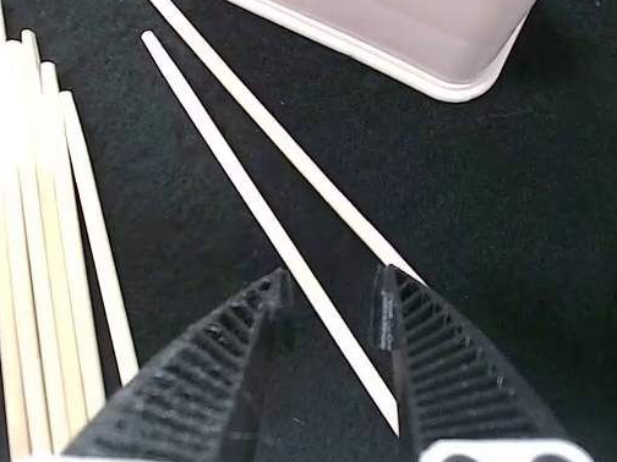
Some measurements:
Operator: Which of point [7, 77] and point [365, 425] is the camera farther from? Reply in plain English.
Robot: The more distant is point [7, 77].
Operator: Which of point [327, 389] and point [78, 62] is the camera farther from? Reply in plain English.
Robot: The more distant is point [78, 62].
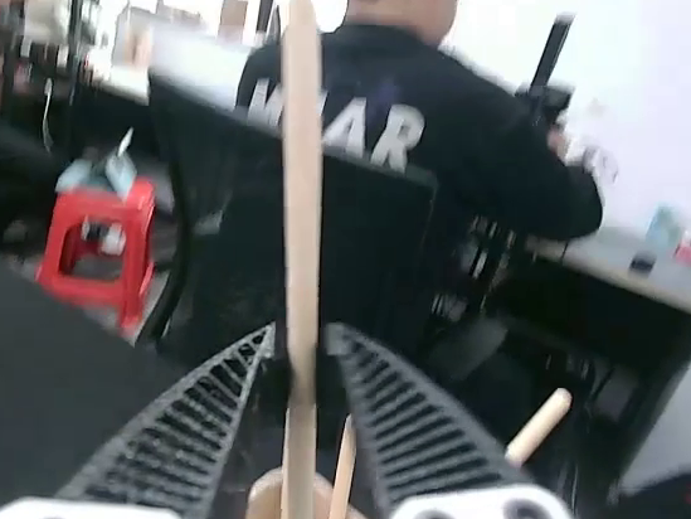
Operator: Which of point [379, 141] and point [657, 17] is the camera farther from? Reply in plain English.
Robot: The more distant is point [657, 17].
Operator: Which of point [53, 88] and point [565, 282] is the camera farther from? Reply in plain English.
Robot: The more distant is point [53, 88].
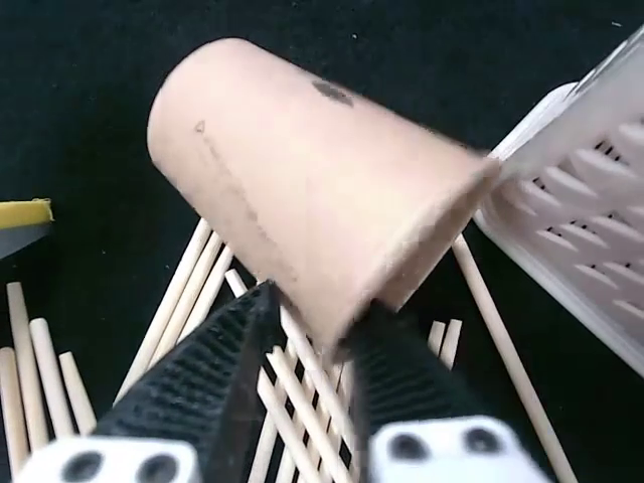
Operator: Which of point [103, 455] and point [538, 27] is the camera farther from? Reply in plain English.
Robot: The more distant is point [538, 27].
